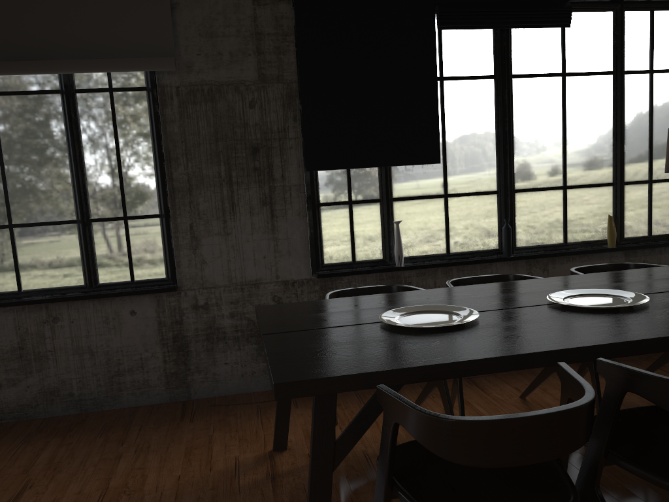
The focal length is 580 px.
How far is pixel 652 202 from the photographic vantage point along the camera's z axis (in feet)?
18.6

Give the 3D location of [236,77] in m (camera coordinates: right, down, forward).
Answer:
(-0.81, -1.58, 4.75)

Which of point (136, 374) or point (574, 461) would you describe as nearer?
point (574, 461)

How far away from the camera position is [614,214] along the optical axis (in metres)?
5.62

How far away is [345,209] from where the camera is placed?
16.9 feet

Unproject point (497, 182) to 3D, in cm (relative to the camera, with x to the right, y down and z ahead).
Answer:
(151, -81, 537)

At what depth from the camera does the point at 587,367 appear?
167 inches

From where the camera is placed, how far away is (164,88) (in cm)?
466

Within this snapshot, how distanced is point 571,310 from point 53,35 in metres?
4.19

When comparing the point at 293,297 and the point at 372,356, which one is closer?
the point at 372,356

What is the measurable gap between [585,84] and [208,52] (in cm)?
343

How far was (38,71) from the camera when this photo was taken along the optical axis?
4.36 m

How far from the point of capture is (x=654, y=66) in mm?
5509

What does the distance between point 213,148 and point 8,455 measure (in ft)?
9.04

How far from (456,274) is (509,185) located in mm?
966

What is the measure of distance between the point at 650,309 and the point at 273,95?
3.27 metres

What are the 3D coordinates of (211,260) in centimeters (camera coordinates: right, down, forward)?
(-104, -8, 490)

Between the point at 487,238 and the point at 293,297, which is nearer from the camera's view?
the point at 293,297

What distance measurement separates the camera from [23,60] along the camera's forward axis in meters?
4.41

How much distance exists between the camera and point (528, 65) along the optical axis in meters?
5.29

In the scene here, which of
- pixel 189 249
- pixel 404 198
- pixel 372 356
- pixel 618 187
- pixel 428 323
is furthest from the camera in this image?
pixel 618 187

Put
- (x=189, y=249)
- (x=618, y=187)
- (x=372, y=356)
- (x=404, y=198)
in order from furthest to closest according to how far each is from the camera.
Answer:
(x=618, y=187)
(x=404, y=198)
(x=189, y=249)
(x=372, y=356)

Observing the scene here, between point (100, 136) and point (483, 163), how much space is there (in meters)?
3.33
